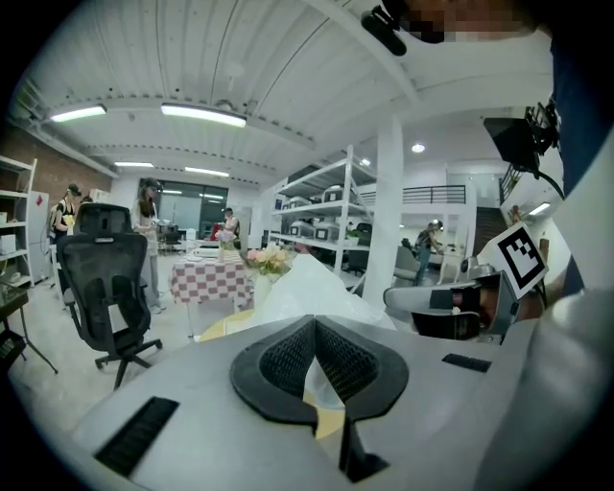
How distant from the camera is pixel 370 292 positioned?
153.1cm

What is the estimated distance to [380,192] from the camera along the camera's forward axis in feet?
4.88

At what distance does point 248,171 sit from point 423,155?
6.52 meters

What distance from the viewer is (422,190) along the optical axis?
5749mm

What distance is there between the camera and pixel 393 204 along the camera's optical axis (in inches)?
55.64

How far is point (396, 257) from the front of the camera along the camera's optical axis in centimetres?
163.5

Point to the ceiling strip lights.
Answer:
(198,114)

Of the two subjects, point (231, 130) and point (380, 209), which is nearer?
point (380, 209)

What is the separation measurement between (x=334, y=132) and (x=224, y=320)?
297.1 centimetres

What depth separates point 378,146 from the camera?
1474mm

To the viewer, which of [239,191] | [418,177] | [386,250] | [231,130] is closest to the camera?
[386,250]

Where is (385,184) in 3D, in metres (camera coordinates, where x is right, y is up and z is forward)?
(0.819, 0.662, 1.441)

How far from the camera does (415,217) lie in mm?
6141

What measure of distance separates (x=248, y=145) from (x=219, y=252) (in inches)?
108.93

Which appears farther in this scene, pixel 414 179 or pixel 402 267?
pixel 414 179

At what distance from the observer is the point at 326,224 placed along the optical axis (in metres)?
1.77

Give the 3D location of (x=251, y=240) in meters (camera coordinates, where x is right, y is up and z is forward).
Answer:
(-2.282, 0.162, 5.382)

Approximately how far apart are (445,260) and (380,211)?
8.470 feet
